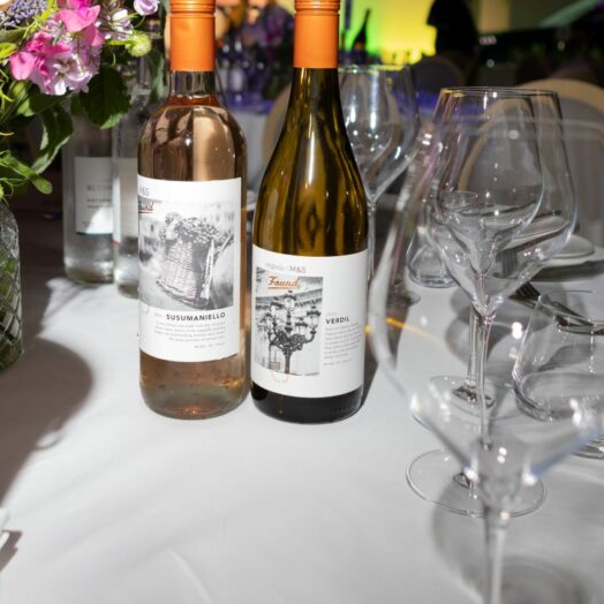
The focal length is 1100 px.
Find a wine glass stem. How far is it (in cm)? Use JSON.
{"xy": [492, 588], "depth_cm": 45.8}
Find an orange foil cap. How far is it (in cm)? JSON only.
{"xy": [193, 24], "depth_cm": 67.6}
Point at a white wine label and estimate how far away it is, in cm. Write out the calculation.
Position in the image: (188, 266)
Opposite edges: (188, 185), (190, 361)
Size in the image = sqrt((190 - 188)^2 + (361 - 185)^2) = 176 px
True size: about 11.0 cm
Depth = focal length * true size / size in the image = 1100 * 11.0 / 176 = 68.8 cm
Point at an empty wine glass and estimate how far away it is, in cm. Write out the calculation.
Position in the image: (492, 258)
Opposite edges: (460, 510), (518, 103)
Size in the image = sqrt((518 - 460)^2 + (510 - 103)^2) = 411 px
True size: about 25.2 cm
Depth = focal length * true size / size in the image = 1100 * 25.2 / 411 = 67.4 cm
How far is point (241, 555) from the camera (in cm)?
56.9
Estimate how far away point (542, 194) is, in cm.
67.7
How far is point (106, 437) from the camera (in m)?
0.68
